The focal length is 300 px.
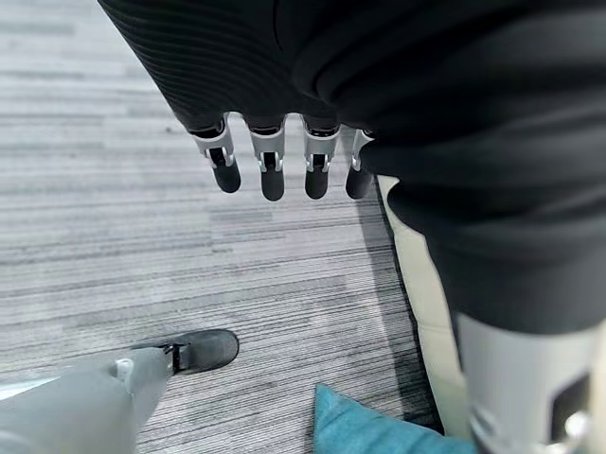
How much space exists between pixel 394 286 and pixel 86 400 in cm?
53.9

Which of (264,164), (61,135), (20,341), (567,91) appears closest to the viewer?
(567,91)

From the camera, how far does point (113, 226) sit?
1.787 ft

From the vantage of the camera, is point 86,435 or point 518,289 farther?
point 86,435

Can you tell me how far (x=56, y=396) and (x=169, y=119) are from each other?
563 mm

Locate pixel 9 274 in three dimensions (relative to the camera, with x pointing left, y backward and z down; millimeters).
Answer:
(496, -488, 51)

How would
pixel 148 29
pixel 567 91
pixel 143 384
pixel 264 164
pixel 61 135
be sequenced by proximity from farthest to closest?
pixel 61 135, pixel 143 384, pixel 264 164, pixel 148 29, pixel 567 91

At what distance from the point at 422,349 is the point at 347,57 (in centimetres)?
61.0

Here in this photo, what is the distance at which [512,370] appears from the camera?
0.06 m

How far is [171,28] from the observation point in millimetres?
67

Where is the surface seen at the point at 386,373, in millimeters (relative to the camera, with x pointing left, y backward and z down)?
(-151, -583, 254)

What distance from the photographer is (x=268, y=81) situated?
8.5 cm

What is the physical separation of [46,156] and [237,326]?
480 mm

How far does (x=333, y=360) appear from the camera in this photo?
1.855 feet

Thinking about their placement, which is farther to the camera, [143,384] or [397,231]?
[397,231]

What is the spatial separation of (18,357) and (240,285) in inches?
13.93

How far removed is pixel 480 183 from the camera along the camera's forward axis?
5.2 centimetres

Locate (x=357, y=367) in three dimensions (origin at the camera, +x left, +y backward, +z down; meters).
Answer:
(-0.092, -0.572, 0.238)

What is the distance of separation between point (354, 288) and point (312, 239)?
0.13 metres

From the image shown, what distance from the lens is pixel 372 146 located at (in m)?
0.07

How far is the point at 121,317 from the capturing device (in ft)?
1.66

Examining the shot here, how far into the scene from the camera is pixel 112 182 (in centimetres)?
56.7
